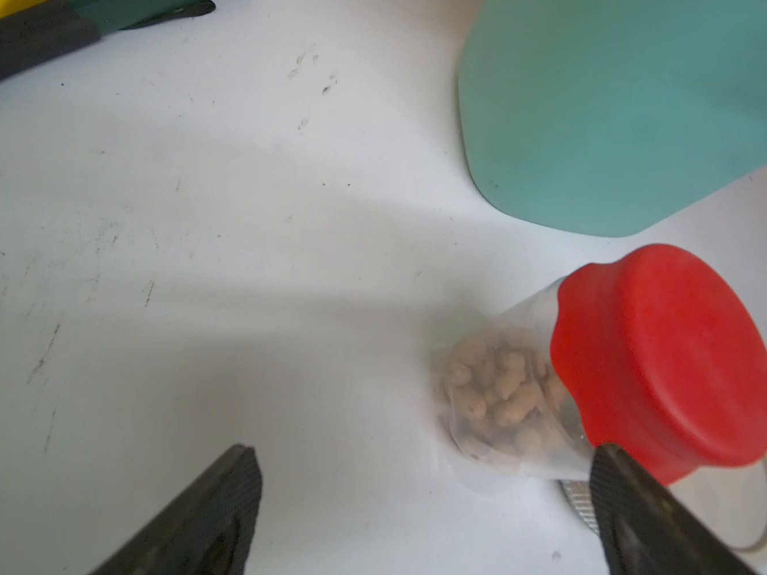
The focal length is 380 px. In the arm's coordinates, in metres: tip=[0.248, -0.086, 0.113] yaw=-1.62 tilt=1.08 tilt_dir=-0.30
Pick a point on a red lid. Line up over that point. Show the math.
Red lid: at (658, 355)
Going straight down, the gripper lands at: (334, 480)
Gap right in the image ≈ 0.061 m
Gap up in the image ≈ 0.026 m
Image right, in the arm's axes = (cos(yaw), sin(yaw)) = (cos(-1.62), sin(-1.62)) = (-0.049, -0.999)
Image up, in the arm's axes = (-sin(yaw), cos(yaw)) = (0.999, -0.049)
Move = gap right × image right + gap up × image up = 0.061 × (-0.049, -0.999) + 0.026 × (0.999, -0.049) = (0.023, -0.062) m
Goal = tip + move = (0.248, -0.086) + (0.023, -0.062) = (0.271, -0.148) m
Distance to move = √(0.023² + (-0.062)²) = 0.066 m
Already lined up (within 0.02 m)? 0.066 ≥ 0.02, so no
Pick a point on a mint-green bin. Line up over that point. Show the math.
Mint-green bin: at (681, 36)
Going straight down, the gripper lands at: (334, 480)
Gap right in the image ≈ 0.091 m
Gap up in the image ≈ 0.147 m
Image right, in the arm's axes = (cos(yaw), sin(yaw)) = (cos(-1.62), sin(-1.62)) = (-0.049, -0.999)
Image up, in the arm's axes = (-sin(yaw), cos(yaw)) = (0.999, -0.049)
Move = gap right × image right + gap up × image up = 0.091 × (-0.049, -0.999) + 0.147 × (0.999, -0.049) = (0.142, -0.098) m
Goal = tip + move = (0.248, -0.086) + (0.142, -0.098) = (0.390, -0.184) m
Distance to move = √(0.142² + (-0.098)²) = 0.173 m
Already lined up (within 0.02 m)? 0.173 ≥ 0.02, so no
